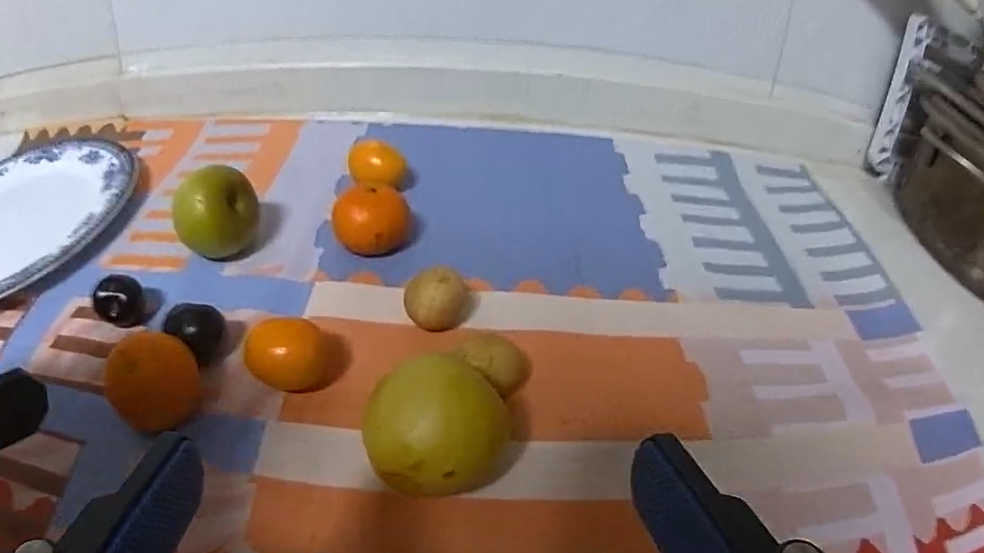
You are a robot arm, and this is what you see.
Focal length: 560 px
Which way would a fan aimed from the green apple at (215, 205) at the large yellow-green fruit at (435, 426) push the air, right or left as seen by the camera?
Right.
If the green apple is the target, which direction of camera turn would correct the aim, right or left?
Left.
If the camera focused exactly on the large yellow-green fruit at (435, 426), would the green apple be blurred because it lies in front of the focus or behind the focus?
Behind the focus.
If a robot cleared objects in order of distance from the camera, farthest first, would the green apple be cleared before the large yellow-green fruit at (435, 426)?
Yes.
